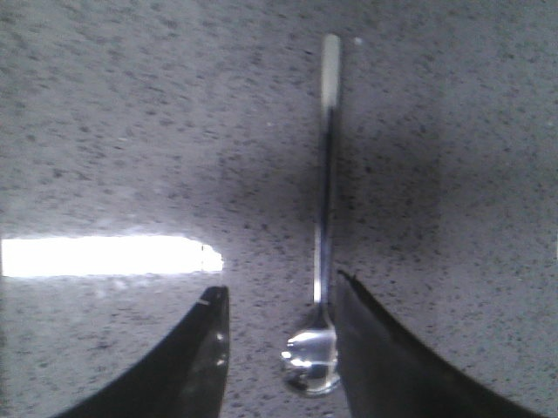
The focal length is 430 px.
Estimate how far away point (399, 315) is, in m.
0.227
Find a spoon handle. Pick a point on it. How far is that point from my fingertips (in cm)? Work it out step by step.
Where the fingertips would meet: at (287, 316), depth: about 11.7 cm
Spoon handle: at (332, 43), depth: about 21.0 cm
Forward = object depth - fingertip depth = 21.0 - 11.7 = 9.3 cm
Right of the fingertips: about 2.5 cm
Down from the fingertips: about -10.8 cm
Distance = sqrt(forward^2 + right^2 + down^2) = sqrt(9.3^2 + 2.5^2 + (-10.8)^2) = 14.5 cm
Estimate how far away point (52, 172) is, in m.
0.207
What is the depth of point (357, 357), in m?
0.091
